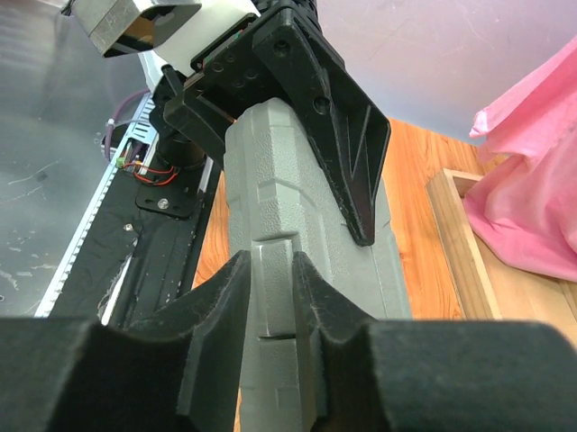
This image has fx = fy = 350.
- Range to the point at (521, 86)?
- ~395 millimeters
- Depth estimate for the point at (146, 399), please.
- ~49 millimeters
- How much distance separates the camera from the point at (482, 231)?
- ~586 millimeters
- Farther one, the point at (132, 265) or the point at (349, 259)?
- the point at (132, 265)
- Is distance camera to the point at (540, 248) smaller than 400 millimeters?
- no
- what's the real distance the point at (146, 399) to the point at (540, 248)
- ~683 millimeters
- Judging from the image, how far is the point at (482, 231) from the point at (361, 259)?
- ~488 millimeters
